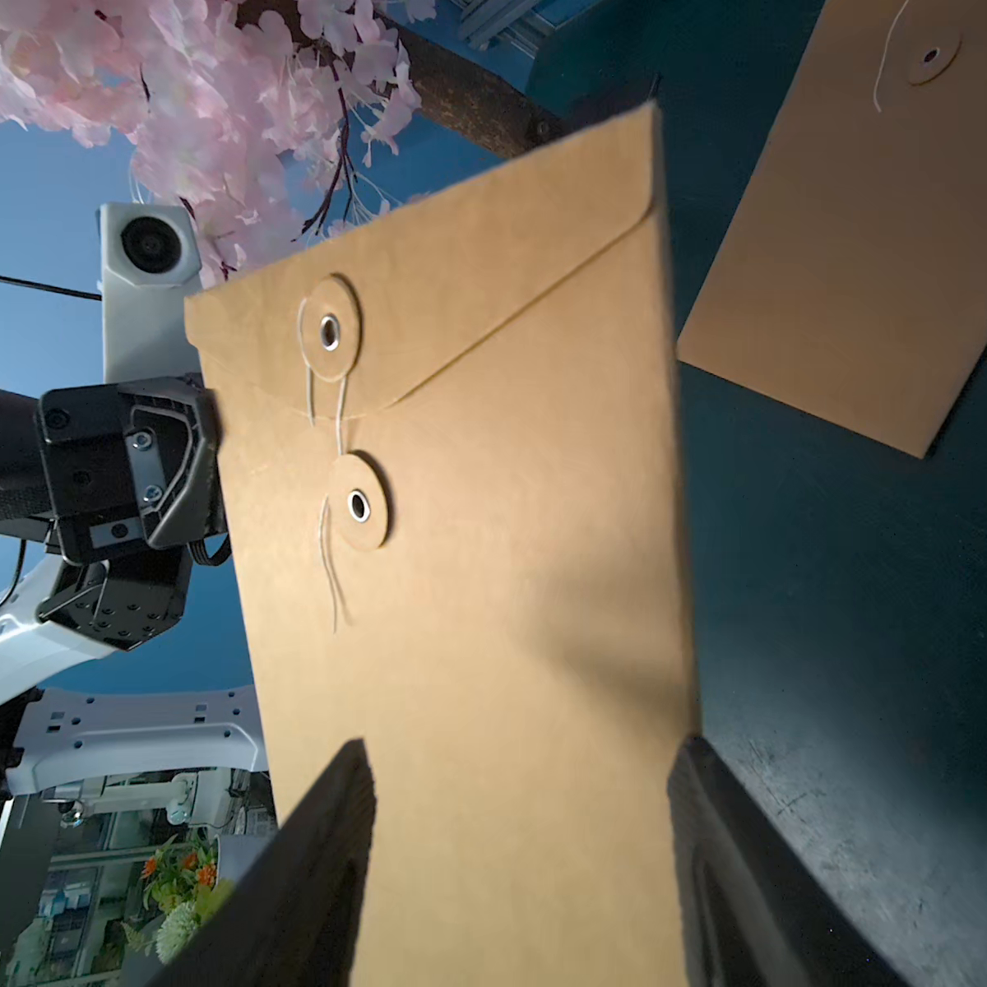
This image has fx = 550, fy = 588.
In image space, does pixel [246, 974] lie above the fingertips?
no
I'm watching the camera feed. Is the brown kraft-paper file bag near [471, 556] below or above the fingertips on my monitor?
above
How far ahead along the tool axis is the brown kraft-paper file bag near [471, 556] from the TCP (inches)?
1.5
